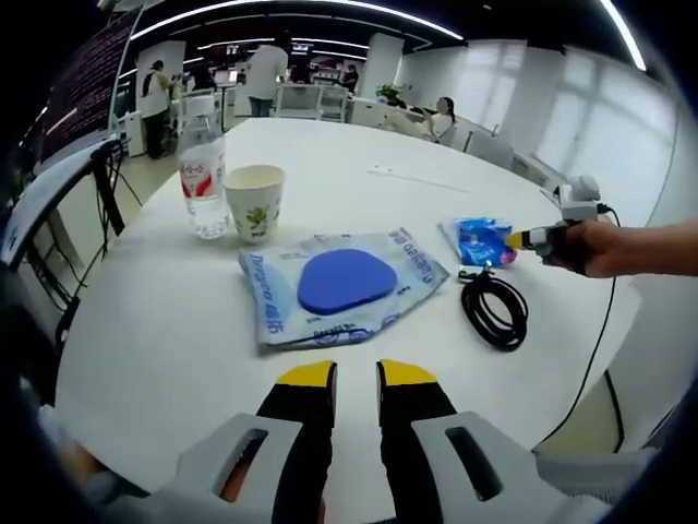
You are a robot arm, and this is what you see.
| the surface at (444, 161) camera depth (inches) | 30.8 |
| Euclidean distance the surface at (480, 310) to the surface at (444, 161) (inches) | 28.4 |
| camera range to the surface at (300, 106) (inches) | 78.2 |
